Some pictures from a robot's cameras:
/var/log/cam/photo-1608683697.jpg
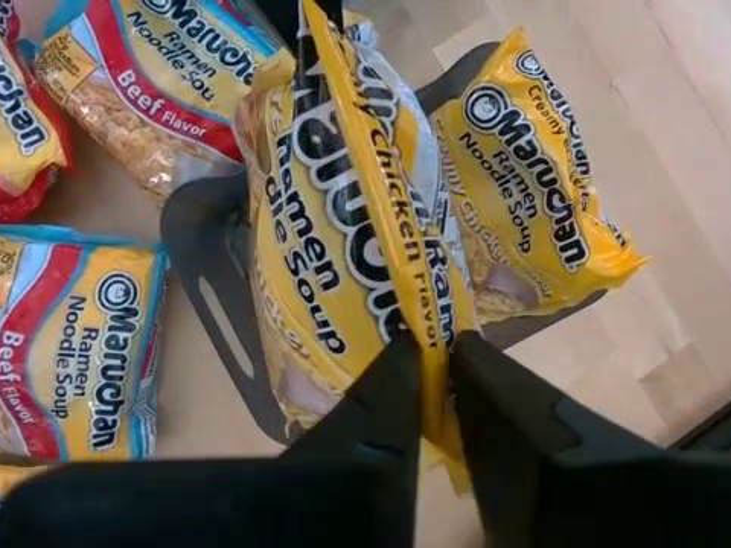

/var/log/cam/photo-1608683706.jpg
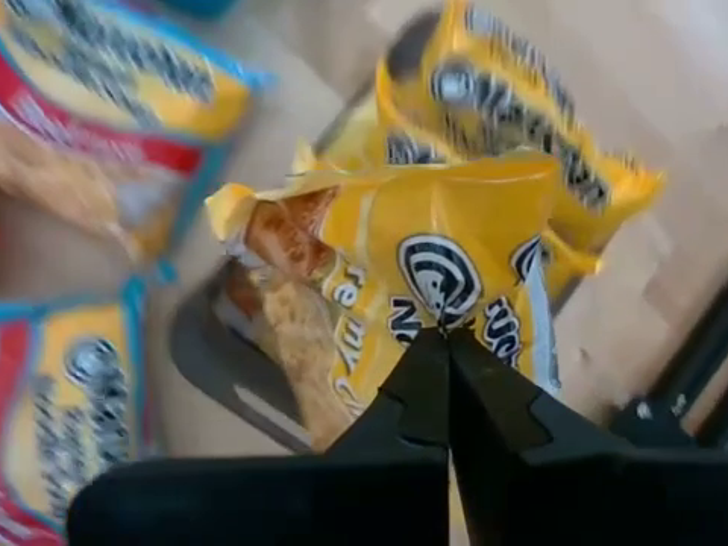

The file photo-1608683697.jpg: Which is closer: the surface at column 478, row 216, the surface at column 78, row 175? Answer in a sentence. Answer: The surface at column 478, row 216 is the nearer one.
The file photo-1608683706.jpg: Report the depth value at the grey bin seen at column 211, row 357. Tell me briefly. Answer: Approximately 28.3 centimeters.
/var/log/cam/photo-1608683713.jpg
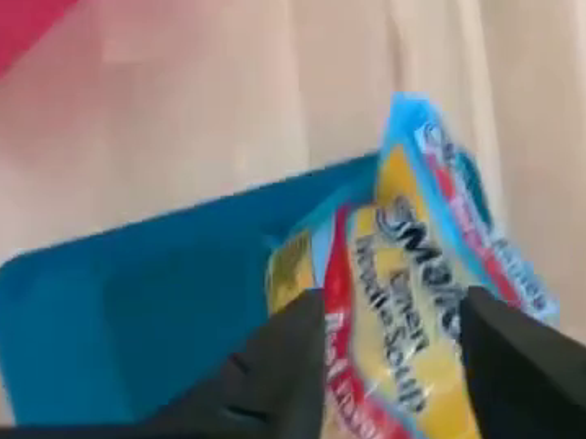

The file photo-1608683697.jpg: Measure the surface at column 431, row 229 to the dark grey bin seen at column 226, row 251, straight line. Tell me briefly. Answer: ~20.9 centimeters
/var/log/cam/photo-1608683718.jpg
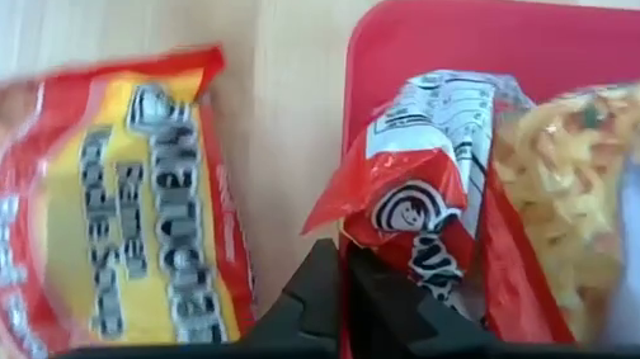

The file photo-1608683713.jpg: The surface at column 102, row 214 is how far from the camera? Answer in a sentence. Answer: The camera is 26.6 centimeters from the surface at column 102, row 214.
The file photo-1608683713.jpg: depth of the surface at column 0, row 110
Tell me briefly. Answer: 27.2 centimeters from the camera.
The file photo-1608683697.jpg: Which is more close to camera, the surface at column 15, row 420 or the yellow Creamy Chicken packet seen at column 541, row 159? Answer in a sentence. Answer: That would be the yellow Creamy Chicken packet seen at column 541, row 159.
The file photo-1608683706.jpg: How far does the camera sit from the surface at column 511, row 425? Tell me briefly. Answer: 6.5 centimeters or so.
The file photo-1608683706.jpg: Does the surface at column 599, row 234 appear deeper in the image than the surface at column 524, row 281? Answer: yes
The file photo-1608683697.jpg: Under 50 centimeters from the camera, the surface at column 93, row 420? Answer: yes
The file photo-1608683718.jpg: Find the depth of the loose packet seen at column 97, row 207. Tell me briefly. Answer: 12.4 centimeters, roughly.
